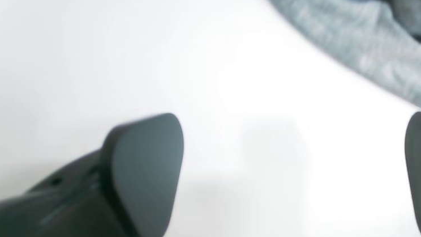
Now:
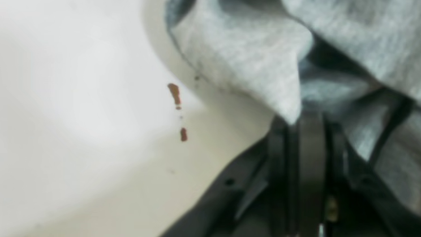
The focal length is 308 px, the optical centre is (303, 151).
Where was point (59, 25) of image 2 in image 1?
out of view
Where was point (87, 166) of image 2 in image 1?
out of view
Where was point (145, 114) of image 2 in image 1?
out of view
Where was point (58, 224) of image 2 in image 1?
out of view
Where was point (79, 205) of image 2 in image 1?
out of view
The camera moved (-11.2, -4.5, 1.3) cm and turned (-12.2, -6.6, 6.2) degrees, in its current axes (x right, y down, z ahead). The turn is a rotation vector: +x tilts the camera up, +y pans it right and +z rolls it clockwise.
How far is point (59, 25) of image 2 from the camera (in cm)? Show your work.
Match in image 1: out of view, so can't triangulate
Estimated depth ≈ 11.7 cm
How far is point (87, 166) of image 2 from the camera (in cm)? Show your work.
Match in image 1: out of view, so can't triangulate
Estimated depth ≈ 11.8 cm
